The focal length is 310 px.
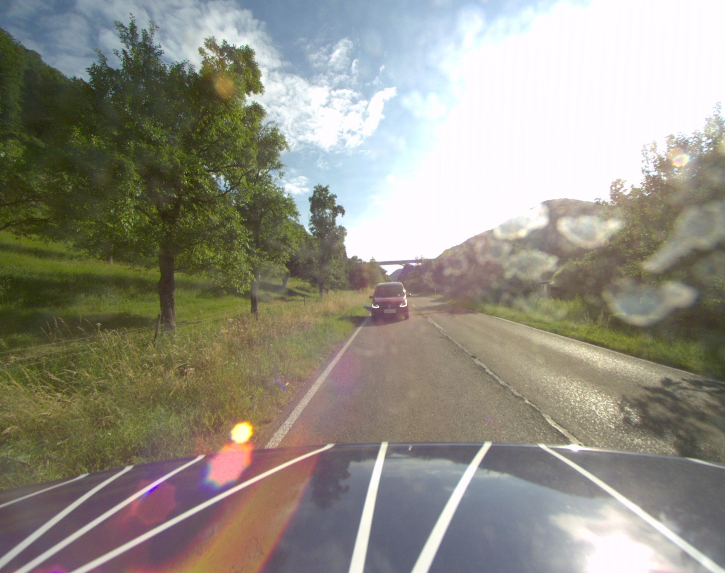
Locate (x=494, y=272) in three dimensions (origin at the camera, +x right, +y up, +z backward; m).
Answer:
(13.40, 1.45, -29.70)

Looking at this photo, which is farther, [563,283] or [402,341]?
[563,283]

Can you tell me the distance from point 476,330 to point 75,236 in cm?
1793

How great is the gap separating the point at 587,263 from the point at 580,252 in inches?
1150

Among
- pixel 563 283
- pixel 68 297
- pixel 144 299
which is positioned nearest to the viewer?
pixel 68 297

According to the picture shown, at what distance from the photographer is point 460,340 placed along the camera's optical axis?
8829 mm

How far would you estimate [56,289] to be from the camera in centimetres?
1241

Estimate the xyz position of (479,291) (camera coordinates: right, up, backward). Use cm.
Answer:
(1099, -48, -2746)

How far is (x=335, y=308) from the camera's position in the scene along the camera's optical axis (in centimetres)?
1594

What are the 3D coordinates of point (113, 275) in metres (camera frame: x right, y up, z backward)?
(-12.43, 0.54, -16.50)

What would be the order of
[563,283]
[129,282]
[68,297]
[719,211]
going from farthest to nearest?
[563,283]
[129,282]
[68,297]
[719,211]

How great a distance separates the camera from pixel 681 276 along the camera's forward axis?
236 inches

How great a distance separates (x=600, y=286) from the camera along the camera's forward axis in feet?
57.2

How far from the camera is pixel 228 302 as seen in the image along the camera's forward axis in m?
17.2

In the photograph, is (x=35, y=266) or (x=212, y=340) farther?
(x=35, y=266)

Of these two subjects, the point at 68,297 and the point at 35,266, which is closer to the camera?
the point at 68,297

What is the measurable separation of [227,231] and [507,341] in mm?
8095

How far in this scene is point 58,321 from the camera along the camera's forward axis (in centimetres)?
950

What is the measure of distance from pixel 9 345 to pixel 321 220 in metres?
21.0

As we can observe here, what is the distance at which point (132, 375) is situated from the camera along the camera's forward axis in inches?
207

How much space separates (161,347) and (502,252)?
82.5ft

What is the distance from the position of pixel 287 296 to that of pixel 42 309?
589 inches

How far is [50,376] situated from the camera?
17.5 ft
